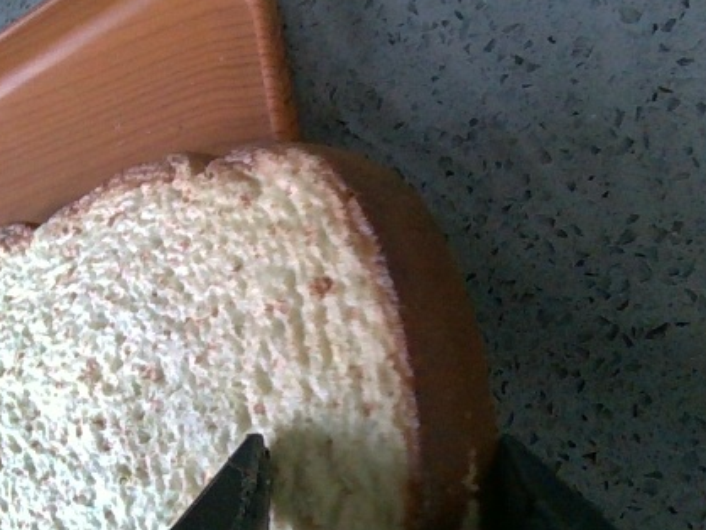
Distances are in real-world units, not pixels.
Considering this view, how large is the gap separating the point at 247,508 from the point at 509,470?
36 mm

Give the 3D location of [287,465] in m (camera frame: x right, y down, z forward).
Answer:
(-0.009, 0.029, 0.095)

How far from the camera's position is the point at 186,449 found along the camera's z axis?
0.357 feet

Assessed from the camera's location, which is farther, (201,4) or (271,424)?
(201,4)

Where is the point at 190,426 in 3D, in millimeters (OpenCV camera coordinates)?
(-27, 27, 109)

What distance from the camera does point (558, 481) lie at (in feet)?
0.283

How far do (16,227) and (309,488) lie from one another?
10.1 cm

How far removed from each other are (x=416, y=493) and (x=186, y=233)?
60mm

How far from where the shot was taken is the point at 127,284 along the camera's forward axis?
12.5 cm

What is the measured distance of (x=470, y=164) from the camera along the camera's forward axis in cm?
12.9

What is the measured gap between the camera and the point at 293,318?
0.099 m

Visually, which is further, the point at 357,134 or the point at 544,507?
the point at 357,134

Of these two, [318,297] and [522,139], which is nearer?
[318,297]

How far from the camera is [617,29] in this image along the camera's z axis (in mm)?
122

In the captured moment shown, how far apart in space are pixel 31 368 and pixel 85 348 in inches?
0.80

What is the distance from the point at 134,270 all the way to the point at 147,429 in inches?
1.16

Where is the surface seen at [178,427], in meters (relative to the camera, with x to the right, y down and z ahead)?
(-0.029, 0.028, 0.111)

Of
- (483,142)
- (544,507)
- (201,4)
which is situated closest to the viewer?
(544,507)

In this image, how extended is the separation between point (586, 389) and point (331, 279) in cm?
4.9

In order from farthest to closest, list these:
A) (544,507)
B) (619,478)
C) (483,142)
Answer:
(483,142)
(619,478)
(544,507)

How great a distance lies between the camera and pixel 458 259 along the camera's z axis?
0.127 meters

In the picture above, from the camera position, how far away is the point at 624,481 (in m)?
0.107

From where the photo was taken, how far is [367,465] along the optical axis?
0.087 m
